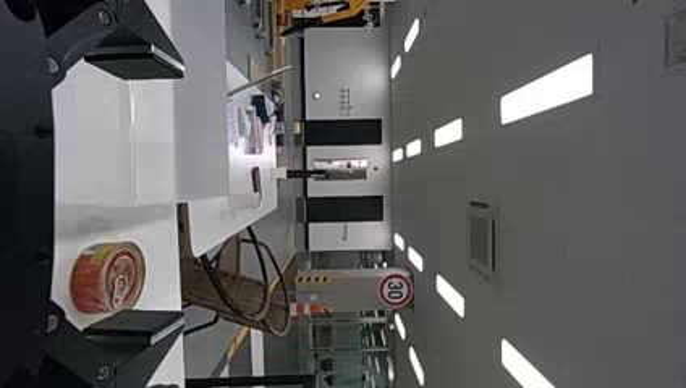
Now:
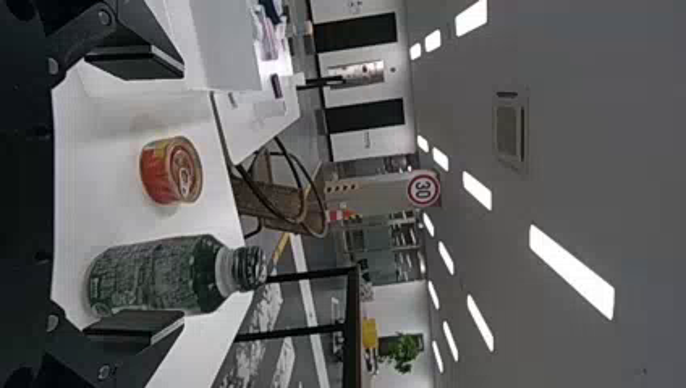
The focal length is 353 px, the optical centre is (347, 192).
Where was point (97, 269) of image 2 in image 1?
out of view
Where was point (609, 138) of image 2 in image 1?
[573, 258]
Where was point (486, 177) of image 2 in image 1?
[458, 282]
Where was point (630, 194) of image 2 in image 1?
[597, 317]
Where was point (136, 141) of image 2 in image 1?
[76, 244]
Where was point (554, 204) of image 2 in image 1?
[525, 319]
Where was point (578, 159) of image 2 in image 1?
[546, 275]
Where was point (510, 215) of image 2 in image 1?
[482, 325]
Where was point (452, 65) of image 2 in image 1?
[430, 171]
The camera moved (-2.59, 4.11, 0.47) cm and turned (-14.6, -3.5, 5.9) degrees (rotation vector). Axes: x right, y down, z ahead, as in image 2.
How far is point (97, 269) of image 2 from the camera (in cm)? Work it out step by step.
In image 1: out of view, so can't triangulate
Depth by eye ≈ 27.4 cm
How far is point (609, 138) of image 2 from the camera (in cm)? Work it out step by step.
In image 1: (573, 258)
Lens distortion: small
Without the rotation = (573, 258) rotated by (14.6, 3.5, -5.9) degrees = (604, 143)
Disparity in x = 604 - 609 = -5 px, too small to triangulate
Depth by eye ≈ 233.0 cm
